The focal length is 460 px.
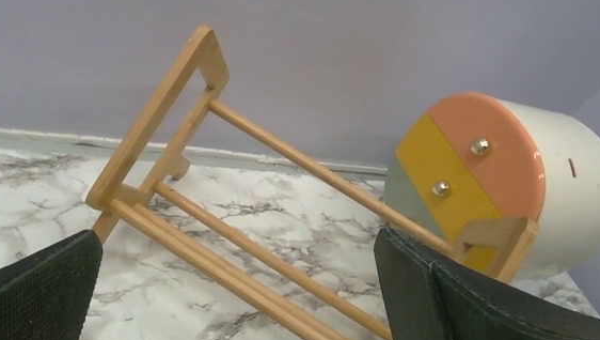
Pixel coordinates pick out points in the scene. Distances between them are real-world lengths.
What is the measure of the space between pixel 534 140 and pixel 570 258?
0.574 ft

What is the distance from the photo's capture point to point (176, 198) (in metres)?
0.54

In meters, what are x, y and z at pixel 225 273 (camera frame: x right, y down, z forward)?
(-0.071, 0.097, 0.432)

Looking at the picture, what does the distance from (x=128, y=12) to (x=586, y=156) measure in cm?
54.9

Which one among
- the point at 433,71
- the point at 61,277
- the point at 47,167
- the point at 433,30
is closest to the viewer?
the point at 61,277

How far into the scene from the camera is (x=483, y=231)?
49.0 cm

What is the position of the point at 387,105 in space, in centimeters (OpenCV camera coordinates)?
(13.2, -9.9, 73.1)

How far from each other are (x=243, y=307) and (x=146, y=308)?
4.32 inches

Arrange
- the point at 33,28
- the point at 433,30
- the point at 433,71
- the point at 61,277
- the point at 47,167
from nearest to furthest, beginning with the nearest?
the point at 61,277 → the point at 33,28 → the point at 47,167 → the point at 433,30 → the point at 433,71

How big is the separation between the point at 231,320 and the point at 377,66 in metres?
0.40

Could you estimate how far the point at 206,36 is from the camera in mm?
430

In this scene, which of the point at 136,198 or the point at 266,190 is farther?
the point at 266,190

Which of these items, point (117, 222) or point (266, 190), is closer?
point (117, 222)

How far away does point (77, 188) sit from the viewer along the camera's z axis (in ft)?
1.76

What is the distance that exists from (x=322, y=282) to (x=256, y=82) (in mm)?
277

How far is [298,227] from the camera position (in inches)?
25.50

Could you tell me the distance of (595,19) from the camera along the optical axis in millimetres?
728

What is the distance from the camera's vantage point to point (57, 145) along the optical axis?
0.57m

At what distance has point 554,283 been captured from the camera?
0.80 m

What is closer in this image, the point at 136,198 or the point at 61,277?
the point at 61,277

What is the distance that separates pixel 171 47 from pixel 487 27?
439mm

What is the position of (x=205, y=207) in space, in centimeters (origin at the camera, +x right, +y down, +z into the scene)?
(-12.5, 5.0, 60.0)

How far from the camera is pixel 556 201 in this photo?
1.696ft
